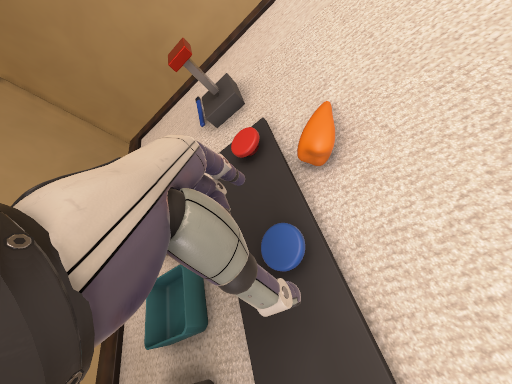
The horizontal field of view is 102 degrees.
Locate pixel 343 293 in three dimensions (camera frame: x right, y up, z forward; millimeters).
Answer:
(83, -97, 197)

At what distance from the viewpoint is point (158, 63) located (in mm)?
1696

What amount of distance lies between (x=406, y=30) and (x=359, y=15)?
0.098 meters

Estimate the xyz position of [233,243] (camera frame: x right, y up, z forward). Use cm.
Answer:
(-1.0, -2.2, 9.0)

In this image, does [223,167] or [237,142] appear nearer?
[223,167]

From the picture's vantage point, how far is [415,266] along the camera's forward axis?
7.25 inches

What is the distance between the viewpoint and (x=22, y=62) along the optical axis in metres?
1.478

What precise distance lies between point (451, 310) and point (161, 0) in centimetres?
204.4

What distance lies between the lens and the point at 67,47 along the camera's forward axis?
1478 mm

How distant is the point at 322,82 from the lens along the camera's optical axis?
0.328 m

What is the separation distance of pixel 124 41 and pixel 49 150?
3.187 ft

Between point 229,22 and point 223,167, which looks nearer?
point 223,167

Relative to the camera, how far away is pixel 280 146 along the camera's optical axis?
33.0 centimetres

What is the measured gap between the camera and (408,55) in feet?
0.854

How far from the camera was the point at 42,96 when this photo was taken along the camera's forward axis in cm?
166.6

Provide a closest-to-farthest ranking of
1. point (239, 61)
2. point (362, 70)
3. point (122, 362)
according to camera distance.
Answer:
point (362, 70), point (122, 362), point (239, 61)

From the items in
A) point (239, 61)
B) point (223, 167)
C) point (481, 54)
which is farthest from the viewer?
point (239, 61)

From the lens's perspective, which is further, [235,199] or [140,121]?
[140,121]

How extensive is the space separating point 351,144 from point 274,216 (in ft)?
0.439

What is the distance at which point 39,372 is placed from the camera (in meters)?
0.033

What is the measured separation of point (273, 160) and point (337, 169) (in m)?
0.093

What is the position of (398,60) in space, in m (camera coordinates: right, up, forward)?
(0.183, 0.169, 0.266)
